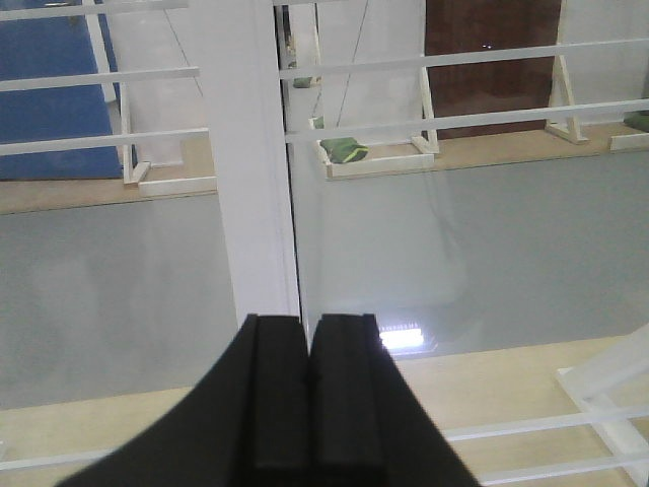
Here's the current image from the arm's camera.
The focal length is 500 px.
Question: the spot at <387, 391> vs the white vertical stile located at <248, 174>, which is further away
Answer in a sentence. (Use "skip" if it's out of view.)
Answer: The white vertical stile located at <248, 174>, it's more distant.

